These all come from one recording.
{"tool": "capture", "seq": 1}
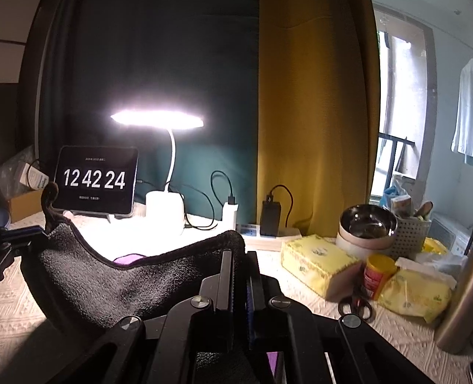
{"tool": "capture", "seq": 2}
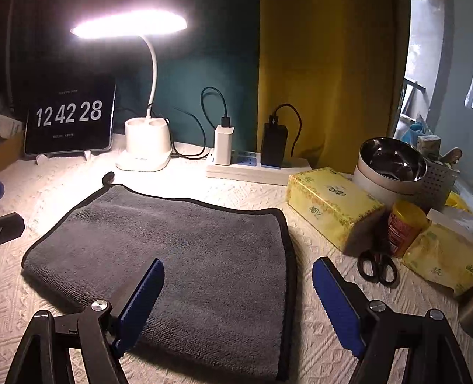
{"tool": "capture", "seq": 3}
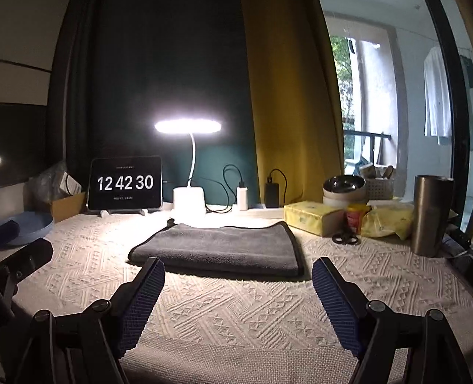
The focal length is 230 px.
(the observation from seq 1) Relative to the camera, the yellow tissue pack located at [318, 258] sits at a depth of 13.6in.
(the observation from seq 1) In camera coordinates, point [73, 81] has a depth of 19.9in.
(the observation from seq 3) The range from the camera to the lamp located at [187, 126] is 20.9in.
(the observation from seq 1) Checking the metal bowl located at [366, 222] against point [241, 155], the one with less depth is the metal bowl located at [366, 222].
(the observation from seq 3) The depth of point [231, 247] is 16.6in.
